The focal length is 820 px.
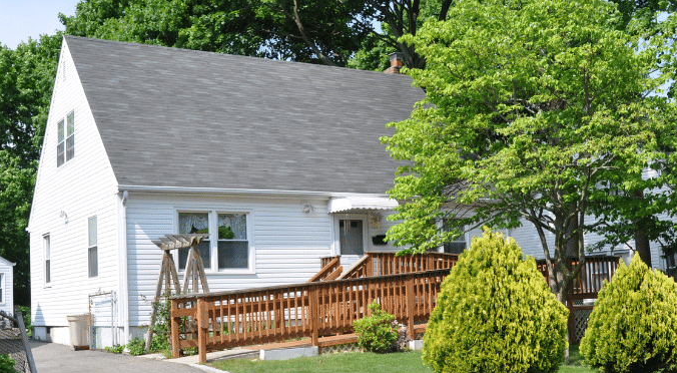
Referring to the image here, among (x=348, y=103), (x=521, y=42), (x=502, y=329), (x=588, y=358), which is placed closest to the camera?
(x=502, y=329)

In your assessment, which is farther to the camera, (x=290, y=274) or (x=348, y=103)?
(x=348, y=103)

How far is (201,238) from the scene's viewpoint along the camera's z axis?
16.6 metres

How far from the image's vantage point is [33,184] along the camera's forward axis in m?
39.2

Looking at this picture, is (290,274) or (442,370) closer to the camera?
(442,370)

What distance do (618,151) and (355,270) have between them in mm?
6267

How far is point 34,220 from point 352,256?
1106 centimetres

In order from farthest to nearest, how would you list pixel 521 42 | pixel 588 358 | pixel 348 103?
1. pixel 348 103
2. pixel 521 42
3. pixel 588 358

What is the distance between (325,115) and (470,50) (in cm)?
940

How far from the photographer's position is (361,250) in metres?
21.1

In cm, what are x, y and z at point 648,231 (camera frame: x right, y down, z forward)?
(653, 94, 1716)

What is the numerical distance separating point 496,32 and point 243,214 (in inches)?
308

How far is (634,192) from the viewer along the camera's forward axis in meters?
16.8

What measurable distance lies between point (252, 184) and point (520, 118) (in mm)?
7554

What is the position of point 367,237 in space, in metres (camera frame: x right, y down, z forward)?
(0.73, 1.29, 20.97)

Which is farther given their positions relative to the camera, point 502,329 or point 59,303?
point 59,303

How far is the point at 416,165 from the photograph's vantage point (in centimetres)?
1558

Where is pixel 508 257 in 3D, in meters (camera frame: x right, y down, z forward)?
(1.95, 0.81, 9.38)

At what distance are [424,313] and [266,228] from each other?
15.9 feet

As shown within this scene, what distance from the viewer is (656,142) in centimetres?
1374

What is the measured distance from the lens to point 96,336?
760 inches

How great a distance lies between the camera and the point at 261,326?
49.2 ft

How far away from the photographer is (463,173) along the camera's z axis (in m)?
14.1
